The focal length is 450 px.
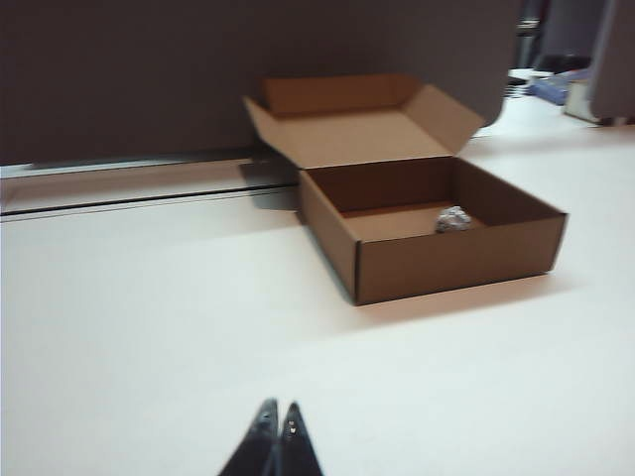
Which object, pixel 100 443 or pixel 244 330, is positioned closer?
pixel 100 443

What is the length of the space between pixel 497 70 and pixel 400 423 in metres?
0.700

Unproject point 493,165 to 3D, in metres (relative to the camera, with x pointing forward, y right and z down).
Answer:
(0.713, 0.264, -0.117)

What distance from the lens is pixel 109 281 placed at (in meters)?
0.419

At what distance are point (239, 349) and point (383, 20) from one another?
1.852ft

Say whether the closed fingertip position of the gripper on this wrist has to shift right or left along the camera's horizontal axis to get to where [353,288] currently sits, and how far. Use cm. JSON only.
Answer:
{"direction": "right", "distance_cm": 3.3}

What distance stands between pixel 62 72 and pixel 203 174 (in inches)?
8.64

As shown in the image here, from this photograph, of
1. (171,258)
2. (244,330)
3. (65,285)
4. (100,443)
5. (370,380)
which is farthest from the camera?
(171,258)

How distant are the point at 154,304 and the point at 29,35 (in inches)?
16.72

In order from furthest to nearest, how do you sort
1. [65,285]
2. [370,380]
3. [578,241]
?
[578,241], [65,285], [370,380]

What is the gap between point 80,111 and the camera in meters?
0.626

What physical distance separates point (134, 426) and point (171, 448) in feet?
0.101

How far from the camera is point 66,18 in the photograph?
56.9cm

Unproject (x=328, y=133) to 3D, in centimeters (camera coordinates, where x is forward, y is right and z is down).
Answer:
(61.2, 0.4, -14.4)

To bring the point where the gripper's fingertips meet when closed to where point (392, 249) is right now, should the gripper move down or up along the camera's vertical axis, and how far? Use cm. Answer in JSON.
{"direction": "up", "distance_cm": 3.0}

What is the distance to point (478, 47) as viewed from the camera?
0.757 meters

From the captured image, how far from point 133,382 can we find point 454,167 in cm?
43.4

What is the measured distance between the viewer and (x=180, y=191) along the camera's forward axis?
0.606 metres

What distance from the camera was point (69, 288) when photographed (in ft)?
1.345

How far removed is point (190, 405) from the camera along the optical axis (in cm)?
29.4

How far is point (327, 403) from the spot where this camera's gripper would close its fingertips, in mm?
213

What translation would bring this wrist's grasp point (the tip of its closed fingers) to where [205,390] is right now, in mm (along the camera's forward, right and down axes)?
(211, -72, 64)

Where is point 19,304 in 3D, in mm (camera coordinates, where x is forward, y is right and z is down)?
(387, -262, 56)

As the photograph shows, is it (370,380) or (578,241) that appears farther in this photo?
(578,241)

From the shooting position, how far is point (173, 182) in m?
0.635

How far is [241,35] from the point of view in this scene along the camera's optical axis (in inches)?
25.17

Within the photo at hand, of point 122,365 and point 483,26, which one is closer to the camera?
point 122,365
